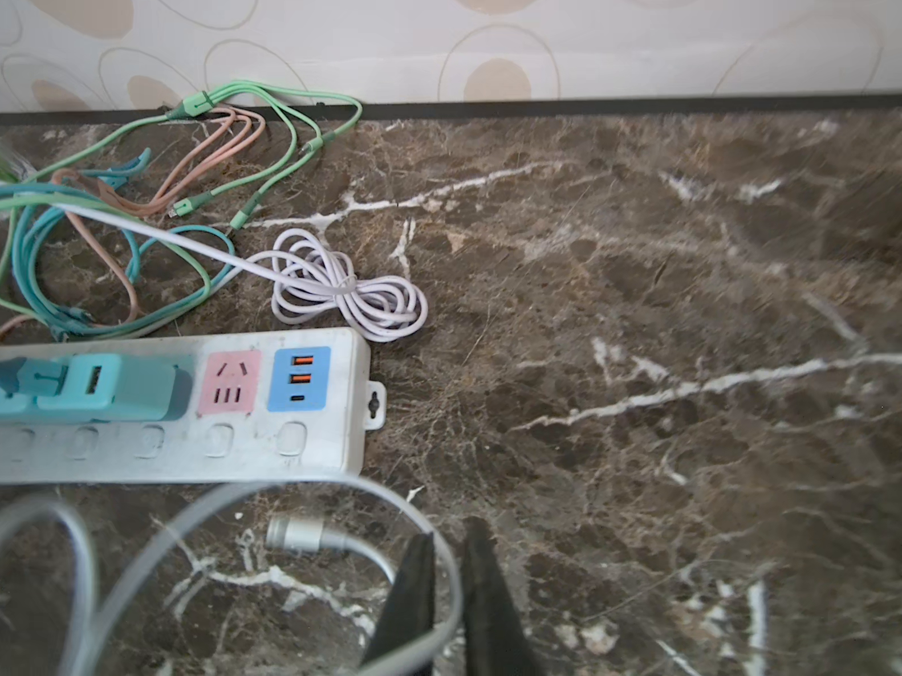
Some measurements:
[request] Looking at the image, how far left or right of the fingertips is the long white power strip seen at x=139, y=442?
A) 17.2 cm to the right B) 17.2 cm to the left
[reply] B
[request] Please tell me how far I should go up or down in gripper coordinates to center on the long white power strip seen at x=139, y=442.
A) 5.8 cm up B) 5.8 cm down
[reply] B
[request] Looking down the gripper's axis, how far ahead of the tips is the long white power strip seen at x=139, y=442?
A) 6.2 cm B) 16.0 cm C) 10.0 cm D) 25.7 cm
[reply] C
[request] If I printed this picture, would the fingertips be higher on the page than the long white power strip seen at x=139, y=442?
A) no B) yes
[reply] A
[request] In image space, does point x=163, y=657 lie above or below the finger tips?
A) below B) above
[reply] A
